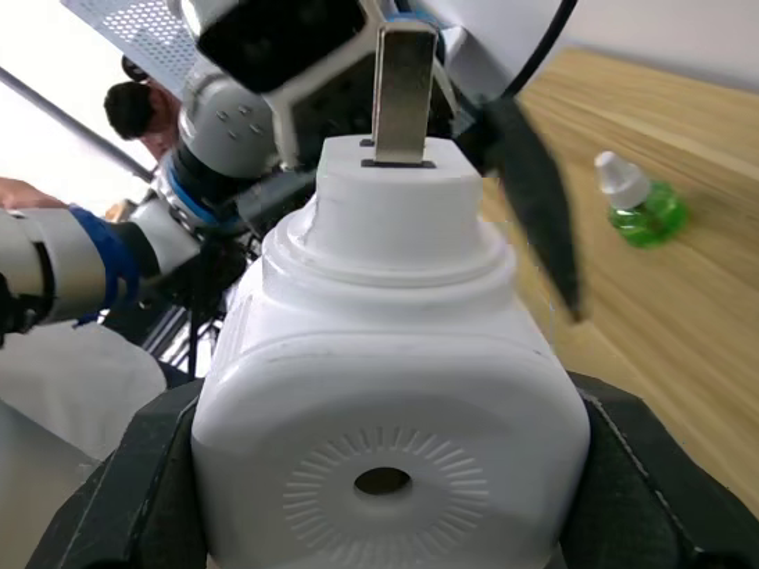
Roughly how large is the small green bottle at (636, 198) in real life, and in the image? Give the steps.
Real span ≈ 7.7 cm
Opposite edges: (599, 155), (669, 237)
Span in pixels = √((669 - 599)² + (237 - 155)²) = 108 px
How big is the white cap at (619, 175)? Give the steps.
Real span ≈ 4.4 cm
Opposite edges: (604, 153), (638, 204)
Span in pixels = √((638 - 604)² + (204 - 153)²) = 61 px
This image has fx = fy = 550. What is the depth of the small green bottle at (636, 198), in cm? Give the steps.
Distance from the camera = focal length × real span / span in pixels = 550 × 7.7 / 108 = 39.2 cm
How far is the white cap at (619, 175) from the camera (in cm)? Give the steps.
Distance from the camera = focal length × real span / span in pixels = 550 × 4.4 / 61 = 39.7 cm
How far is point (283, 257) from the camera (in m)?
0.079
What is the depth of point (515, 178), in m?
0.154
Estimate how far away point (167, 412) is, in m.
0.081
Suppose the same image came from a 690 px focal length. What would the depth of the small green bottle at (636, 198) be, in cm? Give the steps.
Distance from the camera = focal length × real span / span in pixels = 690 × 7.7 / 108 = 49.2 cm
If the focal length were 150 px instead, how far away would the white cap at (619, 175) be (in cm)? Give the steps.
Distance from the camera = focal length × real span / span in pixels = 150 × 4.4 / 61 = 10.8 cm
